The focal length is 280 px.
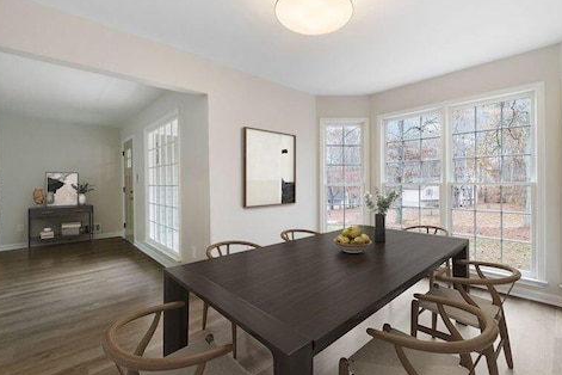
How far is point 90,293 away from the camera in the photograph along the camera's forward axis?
344 centimetres

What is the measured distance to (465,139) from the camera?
10.1ft

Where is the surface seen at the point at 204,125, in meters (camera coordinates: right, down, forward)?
(-0.81, -0.68, 3.15)

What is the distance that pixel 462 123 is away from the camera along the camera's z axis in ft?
10.2

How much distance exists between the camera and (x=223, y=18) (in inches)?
85.5

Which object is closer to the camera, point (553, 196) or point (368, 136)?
point (553, 196)

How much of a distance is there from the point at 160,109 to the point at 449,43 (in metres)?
4.01

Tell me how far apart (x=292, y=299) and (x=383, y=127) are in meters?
3.30

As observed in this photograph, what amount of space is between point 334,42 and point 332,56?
0.30 meters

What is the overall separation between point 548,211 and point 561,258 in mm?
448

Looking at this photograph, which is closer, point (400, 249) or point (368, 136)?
point (400, 249)

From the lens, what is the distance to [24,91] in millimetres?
4384

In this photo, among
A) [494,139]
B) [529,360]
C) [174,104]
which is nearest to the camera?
[529,360]

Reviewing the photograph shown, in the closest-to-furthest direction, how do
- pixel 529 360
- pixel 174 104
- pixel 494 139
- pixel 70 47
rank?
1. pixel 529 360
2. pixel 70 47
3. pixel 494 139
4. pixel 174 104

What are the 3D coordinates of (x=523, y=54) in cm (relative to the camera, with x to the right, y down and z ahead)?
(247, -135, 254)

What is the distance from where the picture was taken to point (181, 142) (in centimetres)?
375

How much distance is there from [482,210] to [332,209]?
1945mm

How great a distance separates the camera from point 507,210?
2810mm

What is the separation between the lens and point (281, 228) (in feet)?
12.3

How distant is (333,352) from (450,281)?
1039 mm

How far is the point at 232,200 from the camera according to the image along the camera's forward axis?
329 cm

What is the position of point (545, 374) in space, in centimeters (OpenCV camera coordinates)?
(169, 118, 168)

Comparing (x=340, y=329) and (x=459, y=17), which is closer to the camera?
(x=340, y=329)
